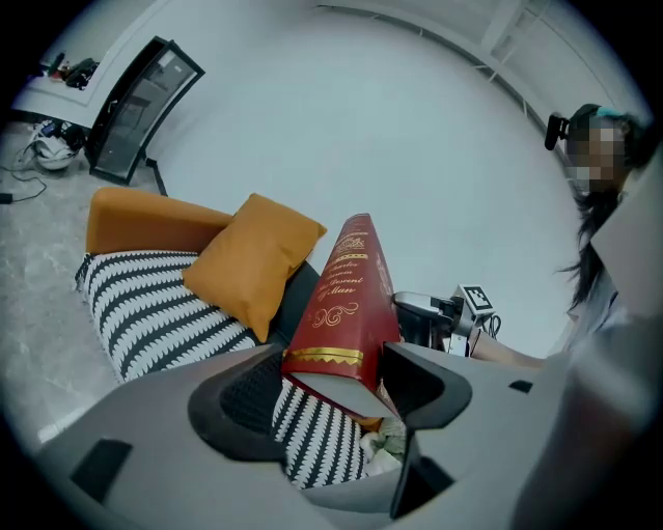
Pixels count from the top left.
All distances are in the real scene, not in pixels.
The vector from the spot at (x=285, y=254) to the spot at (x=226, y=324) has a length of 31.5 centimeters.
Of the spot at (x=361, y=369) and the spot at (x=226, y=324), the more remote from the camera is the spot at (x=226, y=324).
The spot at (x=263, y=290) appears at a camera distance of 46.0 centimeters.
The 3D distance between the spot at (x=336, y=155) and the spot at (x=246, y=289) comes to 72.2 centimeters.
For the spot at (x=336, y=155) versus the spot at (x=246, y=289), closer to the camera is the spot at (x=246, y=289).
